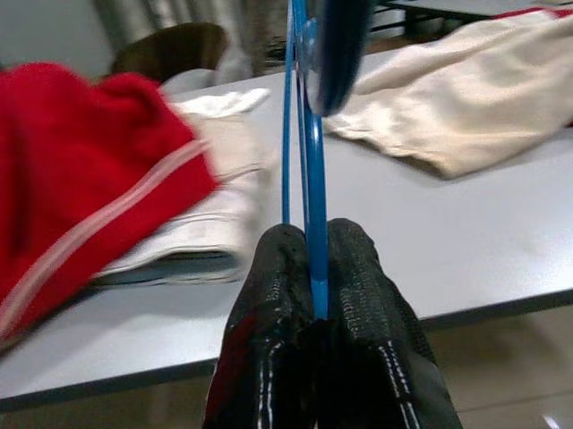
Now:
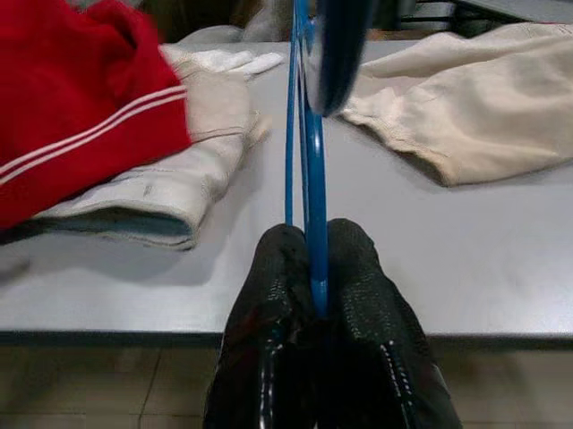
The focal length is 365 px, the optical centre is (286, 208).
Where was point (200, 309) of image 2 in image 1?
hidden
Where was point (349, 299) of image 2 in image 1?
on the gripper
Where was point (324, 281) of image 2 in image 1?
on the gripper
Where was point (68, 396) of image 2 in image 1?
out of view
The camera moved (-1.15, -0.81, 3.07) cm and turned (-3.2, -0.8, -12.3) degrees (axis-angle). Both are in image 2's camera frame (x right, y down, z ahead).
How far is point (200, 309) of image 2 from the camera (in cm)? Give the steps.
In image 1: hidden, so can't triangulate
Estimated depth ≈ 20.7 cm
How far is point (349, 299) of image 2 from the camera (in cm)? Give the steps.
In image 1: it moves with the camera, so can't triangulate
Estimated depth ≈ 6.4 cm
